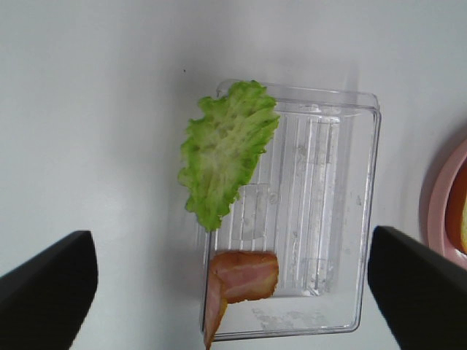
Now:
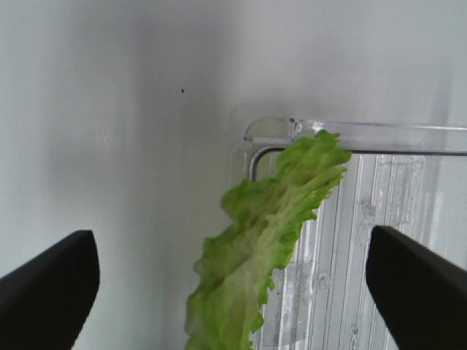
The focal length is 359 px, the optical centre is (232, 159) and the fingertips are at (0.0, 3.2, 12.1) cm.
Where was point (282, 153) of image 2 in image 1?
[229, 88]
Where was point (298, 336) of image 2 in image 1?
[256, 235]
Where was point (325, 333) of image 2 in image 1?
[276, 235]
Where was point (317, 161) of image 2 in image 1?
[254, 101]
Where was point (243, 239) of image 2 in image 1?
[211, 134]
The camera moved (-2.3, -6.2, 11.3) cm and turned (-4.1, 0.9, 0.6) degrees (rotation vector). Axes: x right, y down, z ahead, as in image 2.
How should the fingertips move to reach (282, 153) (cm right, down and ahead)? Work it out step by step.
Same point in image 1: (229, 88)
Lens distortion: small
Without the rotation = (229, 88) rotated by (4.1, -0.9, -0.6) degrees = (222, 61)
Disparity in y = 61 − 153 = -92 px
Pixels from centre = 61 − 159 = -98 px
Depth = (focal length × move down − pixels from centre × move ahead) ÷ disparity = (359 × (-6.2) − (-98) × 11.3) ÷ (-92) = (-2225.8 − (-1107.4)) ÷ (-92) = -1118.4 ÷ (-92) = 12.2 cm
Right of the camera = (x − centre x) × depth ÷ focal length = (282 − 232) × 12.2 ÷ 359 = 1.7 cm
Down from the camera = (y − centre y) × depth ÷ focal length = (153 − 159) × 12.2 ÷ 359 = -0.2 cm
From the fingertips = (right, down, depth) − fingertips = (1.7, -0.2, 12.2) − (0.0, 3.2, 12.1) = (1.7, -3.4, 0.1) cm
Between the fingers? no
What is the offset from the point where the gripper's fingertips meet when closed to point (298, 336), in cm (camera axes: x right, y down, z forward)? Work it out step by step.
Same point in image 1: (256, 235)
Lens distortion: small
Without the rotation = (256, 235) rotated by (4.1, -0.9, -0.6) degrees = (251, 208)
Disparity in y = 208 − 336 = -128 px
Pixels from centre = 208 − 159 = 49 px
Depth = (focal length × move down − pixels from centre × move ahead) ÷ disparity = (359 × (-6.2) − 49 × 11.3) ÷ (-128) = (-2225.8 − 553.7) ÷ (-128) = -2779.5 ÷ (-128) = 21.7 cm
Right of the camera = (x − centre x) × depth ÷ focal length = (298 − 232) × 21.7 ÷ 359 = 4.0 cm
Down from the camera = (y − centre y) × depth ÷ focal length = (336 − 159) × 21.7 ÷ 359 = 10.7 cm
From the fingertips = (right, down, depth) − fingertips = (4.0, 10.7, 21.7) − (0.0, 3.2, 12.1) = (4.0, 7.5, 9.6) cm
Between the fingers? no
